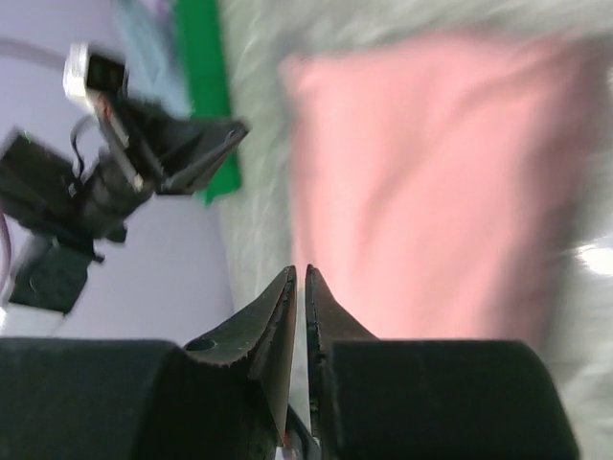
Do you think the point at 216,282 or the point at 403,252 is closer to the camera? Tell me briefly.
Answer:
Pretty sure it's the point at 403,252.
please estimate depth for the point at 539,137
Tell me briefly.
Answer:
The camera is 17.0 cm from the point at 539,137.
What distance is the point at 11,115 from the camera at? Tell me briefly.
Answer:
It's roughly 63.1 cm from the lens.
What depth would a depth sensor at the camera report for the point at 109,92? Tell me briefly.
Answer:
Roughly 35.9 cm.
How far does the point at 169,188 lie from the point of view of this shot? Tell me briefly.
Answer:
That's 32.6 cm.
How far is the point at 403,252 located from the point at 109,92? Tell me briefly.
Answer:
Close to 31.6 cm.
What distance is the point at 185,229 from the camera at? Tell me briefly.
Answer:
Approximately 81.1 cm.
